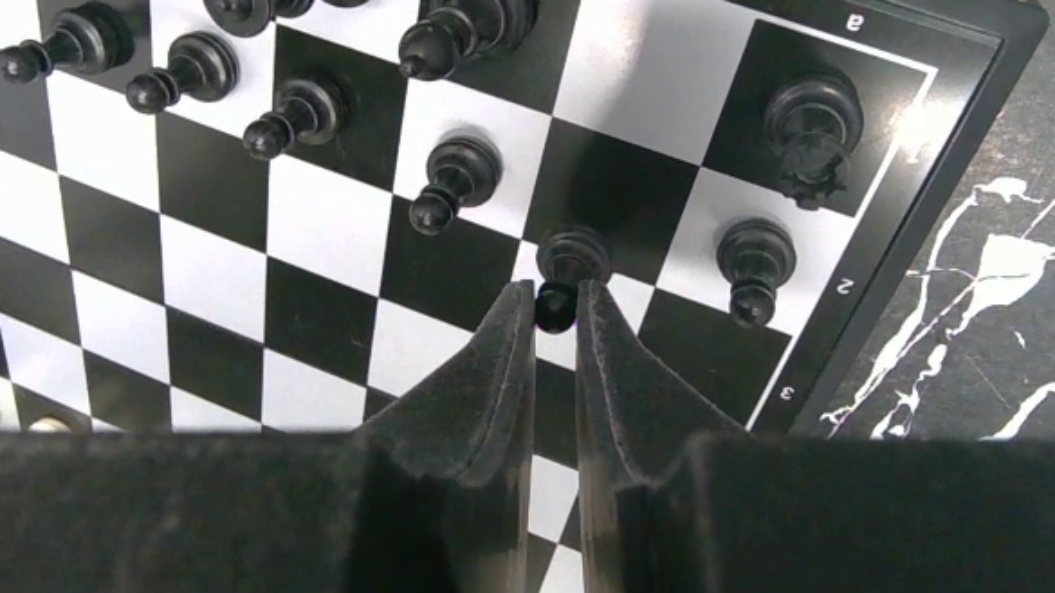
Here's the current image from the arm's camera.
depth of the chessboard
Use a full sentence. The chessboard has a depth from the camera of 8.5 in.
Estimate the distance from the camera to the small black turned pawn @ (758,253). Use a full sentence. The range from the camera to the small black turned pawn @ (758,253) is 6.0 in.
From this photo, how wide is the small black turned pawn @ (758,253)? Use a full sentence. The true width of the small black turned pawn @ (758,253) is 0.5 in.
